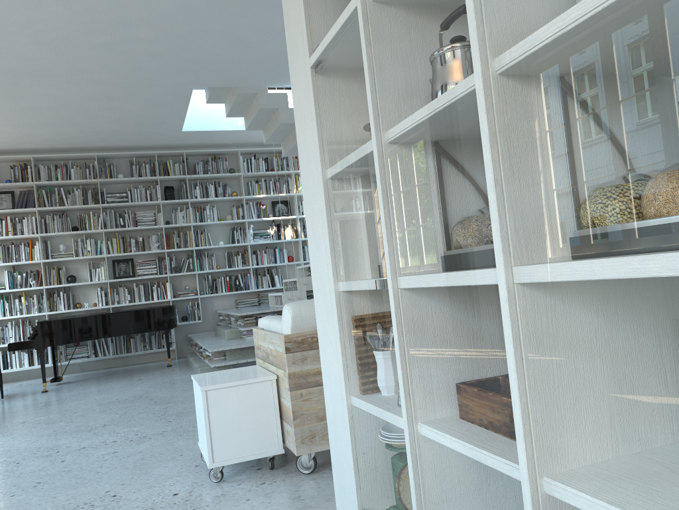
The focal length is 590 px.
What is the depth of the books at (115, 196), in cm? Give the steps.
Endpoints: (105, 196), (128, 196)
Real size ≈ 33.3 cm
Size in the image = 128 − 105 = 23 px
Distance = focal length × real size ÷ size in the image = 590 × 33.3 ÷ 23 = 854.2 cm
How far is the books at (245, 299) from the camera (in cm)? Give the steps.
Endpoints: (235, 300), (258, 299)
Real size ≈ 37.1 cm
Size in the image = √((258 − 235)² + (300 − 299)²) = 23 px
Distance = focal length × real size ÷ size in the image = 590 × 37.1 ÷ 23 = 951.7 cm
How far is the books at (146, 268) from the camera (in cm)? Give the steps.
Endpoints: (136, 268), (157, 268)
Real size ≈ 31.9 cm
Size in the image = 157 − 136 = 21 px
Distance = focal length × real size ÷ size in the image = 590 × 31.9 ÷ 21 = 896.2 cm
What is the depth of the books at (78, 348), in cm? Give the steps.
Endpoints: (65, 349), (88, 347)
Real size ≈ 33.5 cm
Size in the image = √((88 − 65)² + (349 − 347)²) = 23 px
Distance = focal length × real size ÷ size in the image = 590 × 33.5 ÷ 23 = 859.3 cm
